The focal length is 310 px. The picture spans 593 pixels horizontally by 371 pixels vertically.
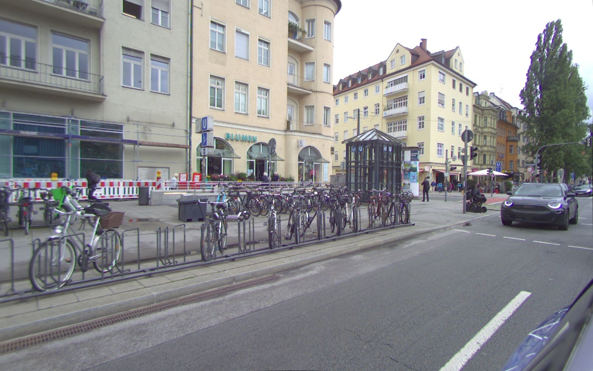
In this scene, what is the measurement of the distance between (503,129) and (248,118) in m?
64.0

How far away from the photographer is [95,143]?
54.4 ft

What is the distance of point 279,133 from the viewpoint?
2504 cm

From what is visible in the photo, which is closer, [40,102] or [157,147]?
[40,102]

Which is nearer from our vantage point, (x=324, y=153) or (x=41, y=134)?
(x=41, y=134)

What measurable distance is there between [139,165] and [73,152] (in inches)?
129

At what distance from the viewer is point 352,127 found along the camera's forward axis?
5694 cm

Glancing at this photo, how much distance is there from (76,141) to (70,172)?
165cm

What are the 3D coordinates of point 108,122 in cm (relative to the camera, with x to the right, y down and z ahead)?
(-1017, -314, 1696)

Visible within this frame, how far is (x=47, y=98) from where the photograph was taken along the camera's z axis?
15.3 meters

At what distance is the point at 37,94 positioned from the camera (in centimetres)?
1510

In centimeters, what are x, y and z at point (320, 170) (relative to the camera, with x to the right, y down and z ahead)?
(252, -101, 2769)

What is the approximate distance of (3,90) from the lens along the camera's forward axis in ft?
46.9

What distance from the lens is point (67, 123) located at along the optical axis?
15844mm

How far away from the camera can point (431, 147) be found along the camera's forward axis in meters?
42.9

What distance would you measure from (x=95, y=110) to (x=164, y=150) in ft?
13.5

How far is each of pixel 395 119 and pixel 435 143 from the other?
757cm

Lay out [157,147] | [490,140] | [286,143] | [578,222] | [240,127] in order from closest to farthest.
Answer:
[578,222] → [157,147] → [240,127] → [286,143] → [490,140]

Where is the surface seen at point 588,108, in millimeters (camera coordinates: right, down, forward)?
(69499, -16584, 72091)

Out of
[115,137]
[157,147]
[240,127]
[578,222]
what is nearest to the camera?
[578,222]

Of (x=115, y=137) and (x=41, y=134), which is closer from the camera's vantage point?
(x=41, y=134)

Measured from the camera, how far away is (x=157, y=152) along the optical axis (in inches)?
743

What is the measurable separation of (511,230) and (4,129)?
20288mm
